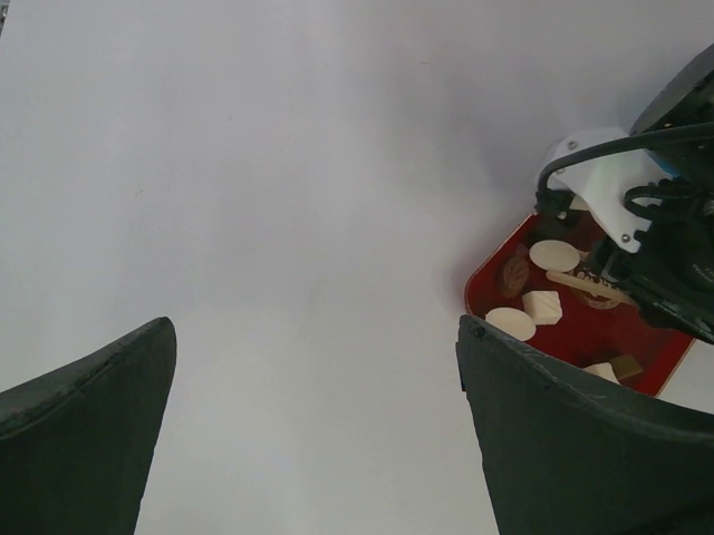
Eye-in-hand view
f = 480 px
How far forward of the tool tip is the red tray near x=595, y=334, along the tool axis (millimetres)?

133 millimetres.

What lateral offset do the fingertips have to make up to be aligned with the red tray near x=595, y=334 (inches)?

Right by 9 inches.

